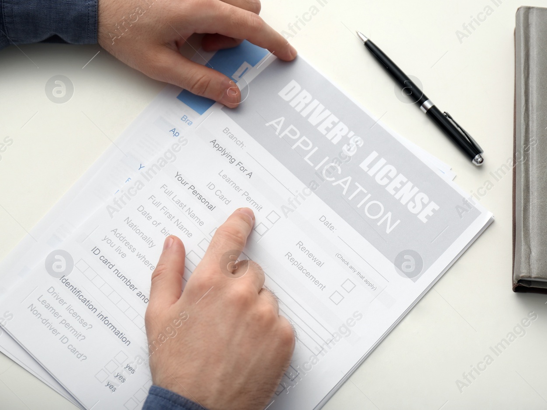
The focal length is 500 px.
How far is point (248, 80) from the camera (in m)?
0.378
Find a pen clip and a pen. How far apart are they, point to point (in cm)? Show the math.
Pen clip: pixel (464, 132), depth ≈ 37.5 cm
Pen: pixel (428, 105), depth ≈ 37.5 cm
Offset in the image plane ≈ 3.3 cm
Depth offset = 37.5 - 37.5 = 0.0 cm
Total distance = √(offset in the image plane² + depth offset²) = √(3.3² + 0.0²) = 3.3 cm
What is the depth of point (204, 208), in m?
0.362
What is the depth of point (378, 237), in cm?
35.8
